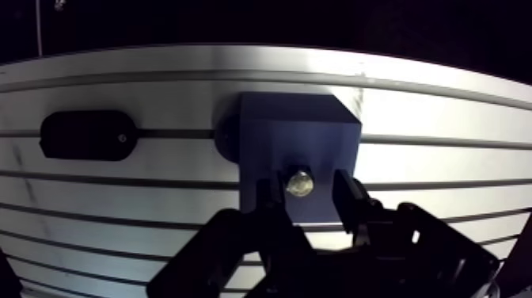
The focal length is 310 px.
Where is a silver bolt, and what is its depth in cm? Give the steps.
Pixel: (300, 186)
Edge pixels: (292, 193), (310, 175)
Size in the image = √((310 - 292)² + (193 - 175)²) = 25 px
Actual size ≈ 1.5 cm
Depth = focal length · actual size / size in the image = 310 · 1.5 / 25 = 18.6 cm
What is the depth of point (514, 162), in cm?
26.9
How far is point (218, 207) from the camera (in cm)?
28.5
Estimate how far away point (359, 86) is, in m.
0.24
